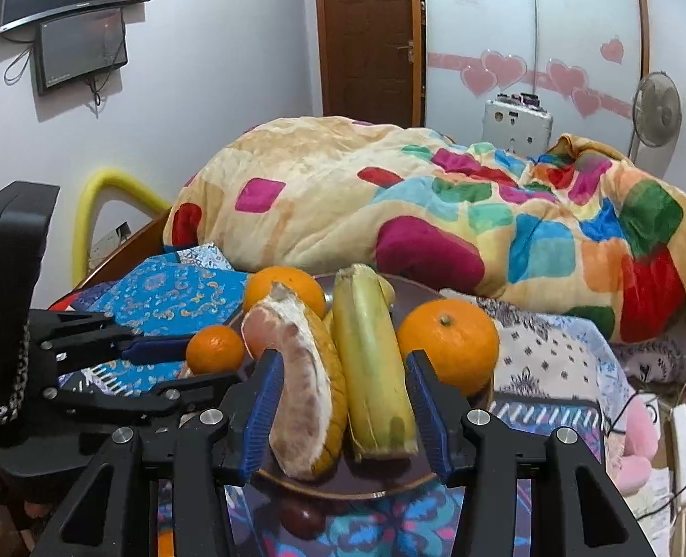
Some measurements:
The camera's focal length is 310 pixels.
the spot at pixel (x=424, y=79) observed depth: 61 inches
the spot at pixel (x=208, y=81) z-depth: 52 inches
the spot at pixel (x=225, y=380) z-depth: 6 inches
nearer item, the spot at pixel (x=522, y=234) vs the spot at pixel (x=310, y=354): The spot at pixel (x=310, y=354)
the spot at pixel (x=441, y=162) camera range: 30 inches
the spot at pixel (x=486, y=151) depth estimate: 33 inches
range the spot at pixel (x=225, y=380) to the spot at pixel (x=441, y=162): 31 inches
